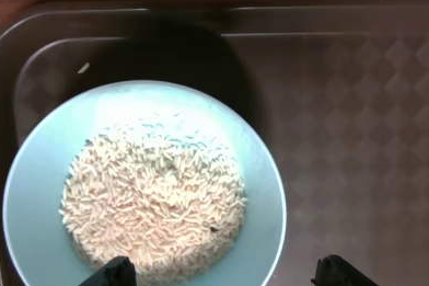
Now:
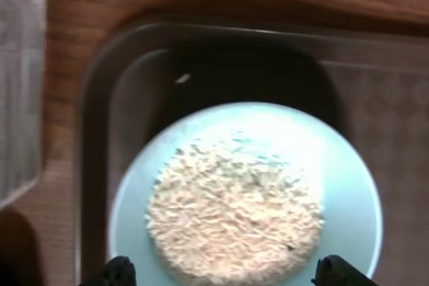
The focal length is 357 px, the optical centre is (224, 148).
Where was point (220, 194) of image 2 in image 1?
[132, 181]
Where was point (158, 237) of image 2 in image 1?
[75, 231]
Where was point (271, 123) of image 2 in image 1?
[178, 103]
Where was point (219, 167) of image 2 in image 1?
[130, 154]
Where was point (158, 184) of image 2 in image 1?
[70, 178]
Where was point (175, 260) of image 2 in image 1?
[95, 253]
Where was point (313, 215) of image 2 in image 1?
[235, 193]
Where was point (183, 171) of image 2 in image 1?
[93, 162]
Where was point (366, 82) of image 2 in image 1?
[274, 51]
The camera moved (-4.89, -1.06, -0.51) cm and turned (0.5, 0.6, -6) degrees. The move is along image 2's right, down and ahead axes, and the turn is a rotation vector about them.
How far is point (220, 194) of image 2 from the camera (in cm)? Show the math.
Same point in image 1: (132, 181)
Lens distortion: small
Corrected for the turn = (132, 181) rotated by (-0.5, -0.6, 6) degrees = (125, 174)
Shift in x = 125 - 220 = -95 px
Pixels from centre = 125 - 224 = -99 px
Depth = (focal length * move right - pixels from centre * move ahead) / shift = (357 * (-4.89) - (-99) * (-0.51)) / (-95) = (-1745.73 - 50.49) / (-95) = -1796.22 / (-95) = 18.9 cm
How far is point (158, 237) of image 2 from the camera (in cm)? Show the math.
Same point in image 1: (75, 231)
Lens distortion: small
Corrected for the turn = (75, 231) rotated by (-0.5, -0.6, 6) degrees = (62, 218)
Shift in x = 62 - 158 = -96 px
Pixels from centre = 62 - 224 = -162 px
Depth = (focal length * move right - pixels from centre * move ahead) / shift = (357 * (-4.89) - (-162) * (-0.51)) / (-96) = (-1745.73 - 82.62) / (-96) = -1828.35 / (-96) = 19.0 cm
